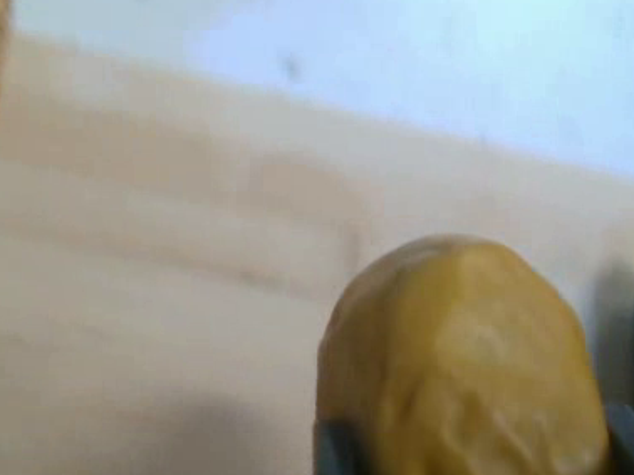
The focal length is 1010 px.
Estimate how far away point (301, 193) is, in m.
0.344
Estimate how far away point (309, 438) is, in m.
0.312
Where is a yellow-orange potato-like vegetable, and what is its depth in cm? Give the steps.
Location: (455, 365)
Edges: (361, 444), (603, 419)
Apparent size = sqrt((603 - 361)^2 + (444 - 419)^2) = 243 px
Actual size: about 3.9 cm
Distance = focal length * actual size / apparent size = 1010 * 3.9 / 243 = 16.2 cm
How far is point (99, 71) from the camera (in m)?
0.344
